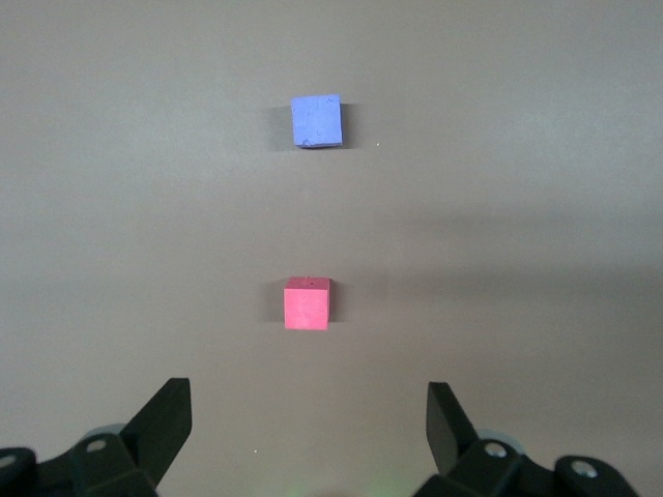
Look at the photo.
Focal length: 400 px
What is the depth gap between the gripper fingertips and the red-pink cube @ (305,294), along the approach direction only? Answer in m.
About 0.386 m
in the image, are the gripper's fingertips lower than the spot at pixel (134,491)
No
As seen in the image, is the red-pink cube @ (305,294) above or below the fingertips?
Above
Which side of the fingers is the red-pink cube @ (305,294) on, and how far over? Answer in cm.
Left: 3.1 cm
